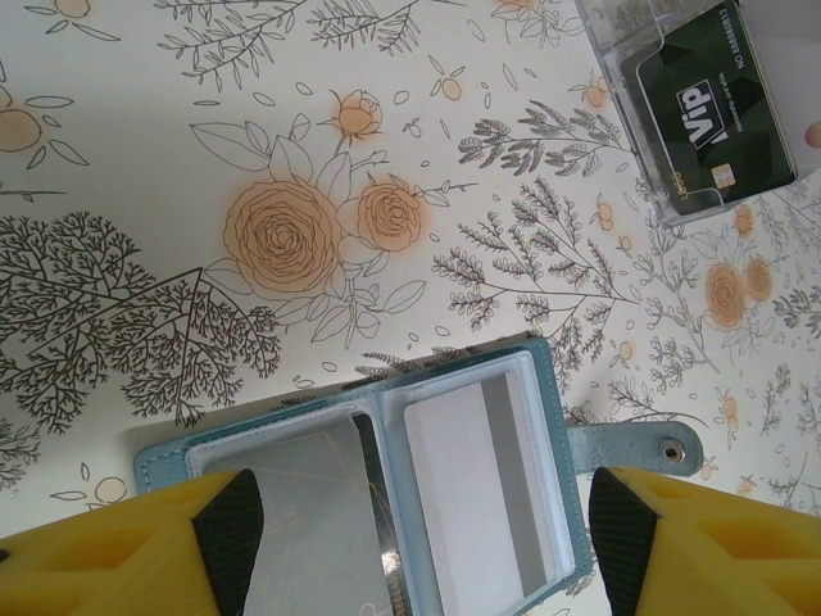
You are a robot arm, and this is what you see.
- Project the fingertip-to-card holder at (423, 487) vector onto the approach axis: how long is it, in centimeters? Digits only.
= 6.1
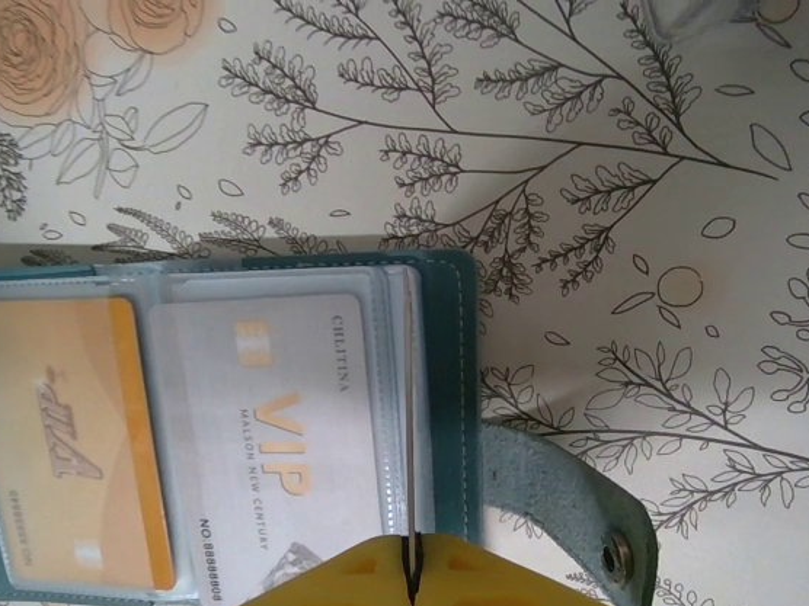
- Project the fingertip-to-card holder at (175, 432) vector onto the approach axis: how long is it, in centimeters? Digits only.
= 5.5
